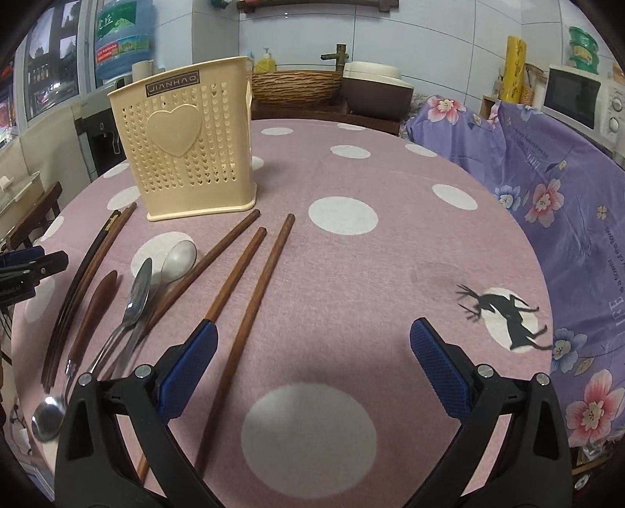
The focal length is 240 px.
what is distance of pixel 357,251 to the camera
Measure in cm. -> ~20.4 cm.
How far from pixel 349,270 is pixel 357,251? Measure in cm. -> ~2.4 cm.
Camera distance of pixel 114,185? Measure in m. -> ~0.312 m.
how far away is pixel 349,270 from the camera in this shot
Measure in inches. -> ~7.4 in.
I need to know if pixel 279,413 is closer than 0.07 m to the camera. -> Nope.
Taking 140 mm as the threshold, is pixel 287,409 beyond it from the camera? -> Nope.
